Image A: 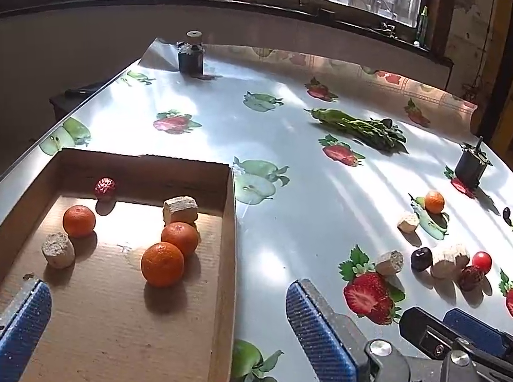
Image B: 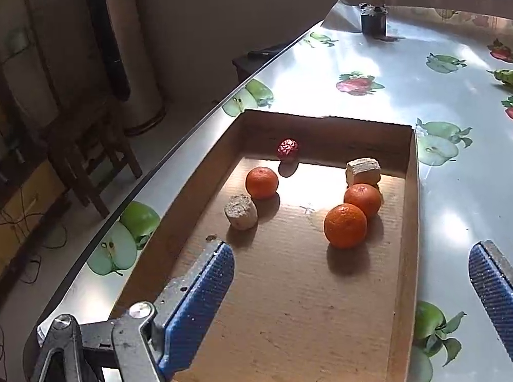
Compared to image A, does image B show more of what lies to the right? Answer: no
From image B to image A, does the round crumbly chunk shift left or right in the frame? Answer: left
